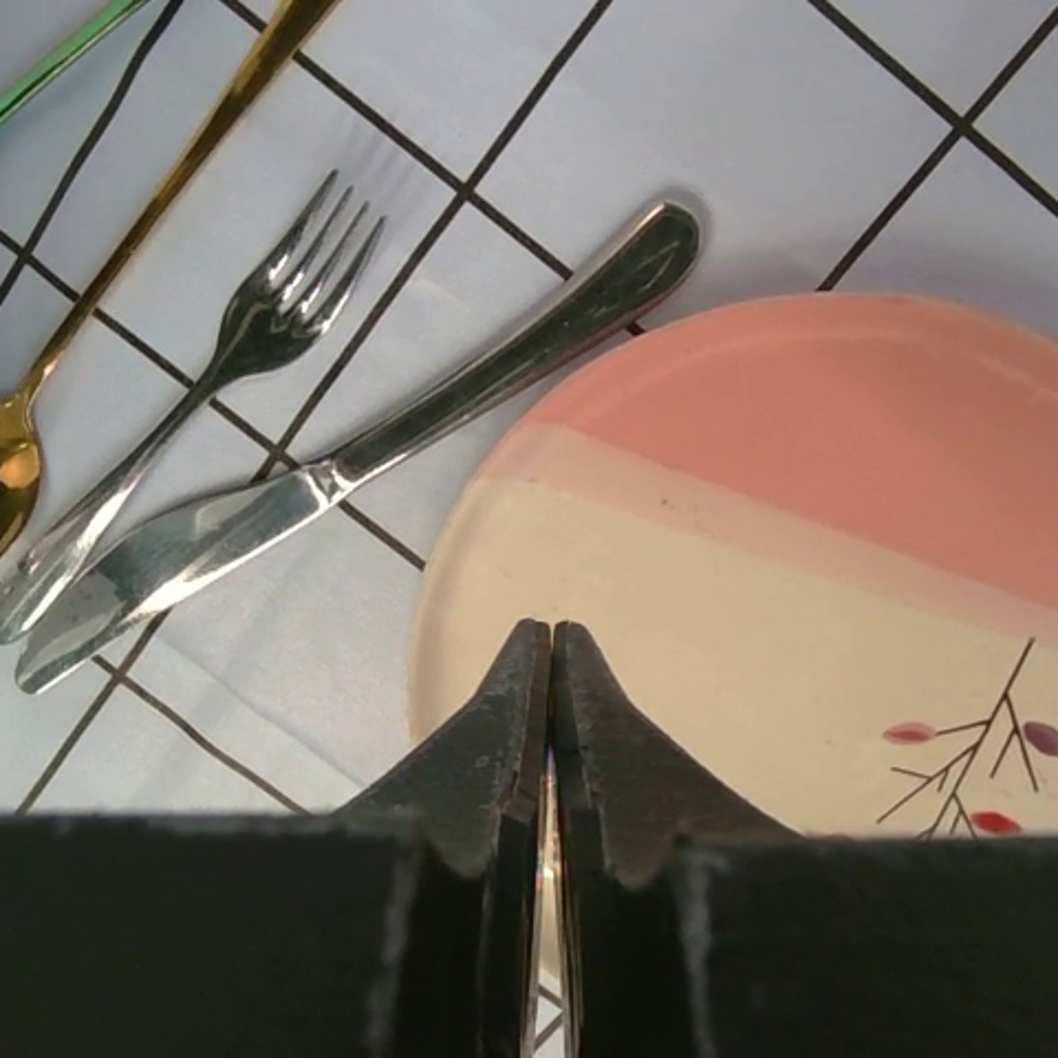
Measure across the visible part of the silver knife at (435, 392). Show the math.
Actual size: about 21.6 cm
Edge pixels: (27, 648), (700, 228)
Apparent size = sqrt((700 - 27)^2 + (648 - 228)^2) = 793 px
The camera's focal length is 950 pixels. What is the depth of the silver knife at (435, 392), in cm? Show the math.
Depth = focal length * actual size / apparent size = 950 * 21.6 / 793 = 25.9 cm
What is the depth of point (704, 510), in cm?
23.6
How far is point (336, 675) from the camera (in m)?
0.263
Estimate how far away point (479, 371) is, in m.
0.238
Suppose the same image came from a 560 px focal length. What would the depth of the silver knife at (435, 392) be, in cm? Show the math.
Depth = focal length * actual size / apparent size = 560 * 21.6 / 793 = 15.3 cm
